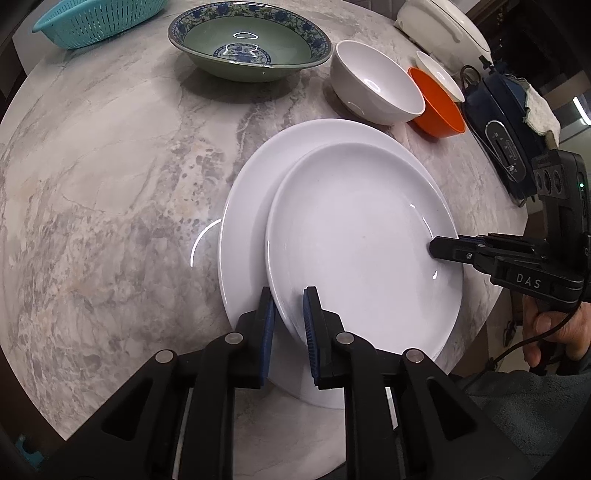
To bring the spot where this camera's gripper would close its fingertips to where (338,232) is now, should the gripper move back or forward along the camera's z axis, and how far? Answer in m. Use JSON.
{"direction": "forward", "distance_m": 0.025}

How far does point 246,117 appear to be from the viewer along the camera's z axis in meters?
0.167

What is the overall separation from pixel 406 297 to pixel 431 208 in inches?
3.32

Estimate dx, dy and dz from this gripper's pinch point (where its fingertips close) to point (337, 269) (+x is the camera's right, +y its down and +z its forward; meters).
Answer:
(0.033, -0.014, 0.019)

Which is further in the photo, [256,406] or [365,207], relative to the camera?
[365,207]

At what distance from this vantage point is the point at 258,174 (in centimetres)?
13.4

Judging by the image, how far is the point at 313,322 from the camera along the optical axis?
8.6cm

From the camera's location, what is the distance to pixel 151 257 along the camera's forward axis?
126 mm

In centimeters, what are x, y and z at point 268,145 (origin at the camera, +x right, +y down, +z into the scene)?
(-1.3, -5.9, 13.9)

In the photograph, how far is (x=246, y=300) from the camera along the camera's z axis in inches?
4.67

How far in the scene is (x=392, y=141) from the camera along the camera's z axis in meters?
0.183

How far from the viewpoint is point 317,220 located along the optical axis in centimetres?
15.1

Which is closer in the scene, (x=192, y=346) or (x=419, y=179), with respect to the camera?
(x=192, y=346)

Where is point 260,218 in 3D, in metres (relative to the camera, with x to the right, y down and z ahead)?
(-0.016, -0.011, 0.131)

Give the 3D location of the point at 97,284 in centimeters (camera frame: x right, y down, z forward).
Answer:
(-12.6, 3.1, 10.9)

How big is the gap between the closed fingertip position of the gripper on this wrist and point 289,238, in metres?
0.035

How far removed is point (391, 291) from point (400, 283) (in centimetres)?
1.2

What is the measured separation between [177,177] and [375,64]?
9.56 inches

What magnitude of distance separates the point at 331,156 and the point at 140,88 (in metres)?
0.183

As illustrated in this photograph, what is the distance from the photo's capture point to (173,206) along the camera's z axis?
0.448 feet

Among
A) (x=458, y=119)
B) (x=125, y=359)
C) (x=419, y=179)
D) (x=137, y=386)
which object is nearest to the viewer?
(x=137, y=386)

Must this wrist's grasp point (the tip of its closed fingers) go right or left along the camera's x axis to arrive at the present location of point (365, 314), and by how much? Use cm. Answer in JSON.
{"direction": "right", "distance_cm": 5.4}

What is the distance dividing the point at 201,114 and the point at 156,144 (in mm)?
44

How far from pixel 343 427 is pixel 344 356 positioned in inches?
5.46

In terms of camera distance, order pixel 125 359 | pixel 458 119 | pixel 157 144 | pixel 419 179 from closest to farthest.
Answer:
1. pixel 125 359
2. pixel 157 144
3. pixel 419 179
4. pixel 458 119

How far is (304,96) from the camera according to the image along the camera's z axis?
19.2 centimetres

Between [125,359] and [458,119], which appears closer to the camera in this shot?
[125,359]
